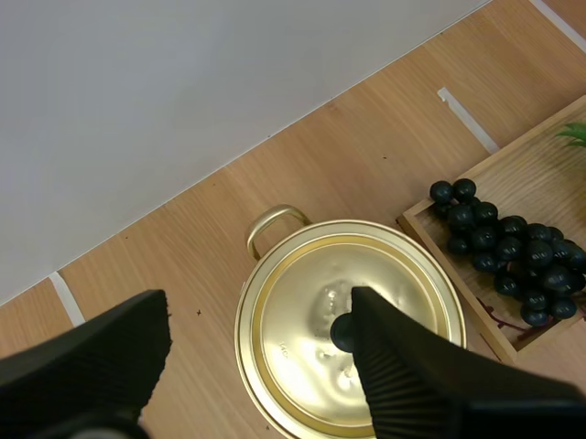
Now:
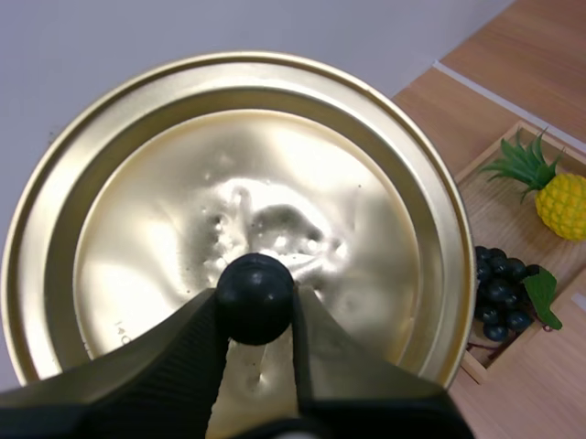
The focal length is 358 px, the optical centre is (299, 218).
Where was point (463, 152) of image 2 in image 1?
[531, 106]
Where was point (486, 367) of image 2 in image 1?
[517, 349]
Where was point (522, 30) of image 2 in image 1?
out of view
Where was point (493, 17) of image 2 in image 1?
out of view
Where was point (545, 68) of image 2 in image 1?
out of view
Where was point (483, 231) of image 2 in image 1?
[538, 204]
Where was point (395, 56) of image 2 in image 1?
out of view
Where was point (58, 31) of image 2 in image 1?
out of view
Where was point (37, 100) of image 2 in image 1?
out of view
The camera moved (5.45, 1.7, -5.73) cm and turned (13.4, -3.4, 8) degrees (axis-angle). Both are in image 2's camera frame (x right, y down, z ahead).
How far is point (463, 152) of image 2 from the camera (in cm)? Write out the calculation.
Match in image 1: (531, 106)
Lens distortion: small
Without the rotation = (531, 106) rotated by (-13.4, 3.4, -8) degrees = (536, 159)
Shift in x = 536 - 463 = 73 px
Pixels from centre = 536 - 299 = 237 px
Depth = (focal length × move right - pixels from centre × move ahead) / shift = (358 × 5.45 - 237 × (-5.73)) / 73 = (1951.1 - (-1358.01)) / 73 = 3309.11 / 73 = 45.3 cm
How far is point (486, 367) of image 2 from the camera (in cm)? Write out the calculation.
Match in image 1: (517, 349)
Lens distortion: small
Without the rotation = (517, 349) rotated by (-13.4, 3.4, -8) degrees = (601, 423)
Shift in x = 601 - 486 = 115 px
Pixels from centre = 601 - 299 = 302 px
Depth = (focal length × move right - pixels from centre × move ahead) / shift = (358 × 5.45 - 302 × (-5.73)) / 115 = (1951.1 - (-1730.46)) / 115 = 3681.56 / 115 = 32.0 cm
